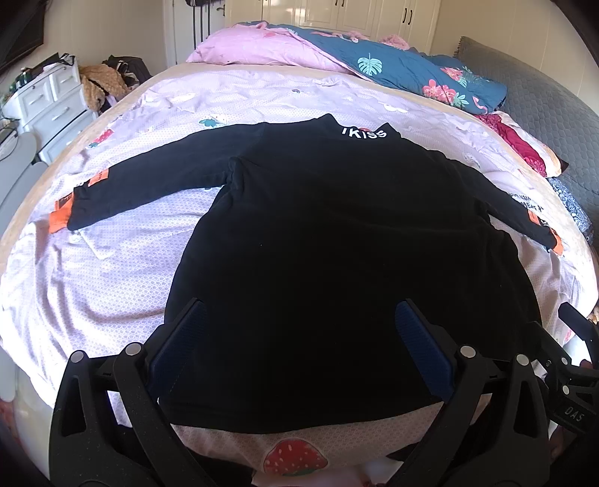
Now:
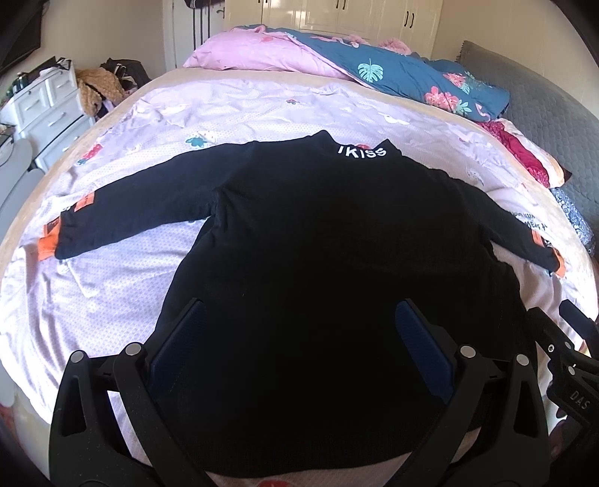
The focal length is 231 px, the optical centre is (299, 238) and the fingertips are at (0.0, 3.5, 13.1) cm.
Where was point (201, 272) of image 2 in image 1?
[217, 232]
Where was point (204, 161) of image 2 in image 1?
[218, 138]
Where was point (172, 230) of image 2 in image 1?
[189, 195]
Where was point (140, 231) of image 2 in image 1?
[158, 197]
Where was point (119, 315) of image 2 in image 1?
[135, 271]
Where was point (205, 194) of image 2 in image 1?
[221, 164]
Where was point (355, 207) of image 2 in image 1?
[360, 178]
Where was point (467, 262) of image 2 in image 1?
[466, 233]
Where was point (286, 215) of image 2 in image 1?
[297, 182]
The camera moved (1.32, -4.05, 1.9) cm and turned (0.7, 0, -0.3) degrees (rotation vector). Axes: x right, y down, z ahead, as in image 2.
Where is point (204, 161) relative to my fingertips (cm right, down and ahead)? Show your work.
Match in image 1: (218, 138)
Lens distortion: too large to triangulate
Estimated depth ≈ 30.4 cm
Right of the camera ≈ -13.8 cm
Down from the camera ≈ -11.3 cm
Offset = (right, down, depth) - fingertips = (-13.8, -11.3, 30.4) - (0.0, 3.5, 13.1) = (-13.8, -14.8, 17.3) cm
Between the fingers? no
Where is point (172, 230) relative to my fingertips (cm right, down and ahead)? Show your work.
Match in image 1: (189, 195)
Lens distortion: too large to triangulate
Estimated depth ≈ 24.2 cm
Right of the camera ≈ -14.9 cm
Down from the camera ≈ -1.0 cm
Offset = (right, down, depth) - fingertips = (-14.9, -1.0, 24.2) - (0.0, 3.5, 13.1) = (-14.9, -4.5, 11.1) cm
Between the fingers? no
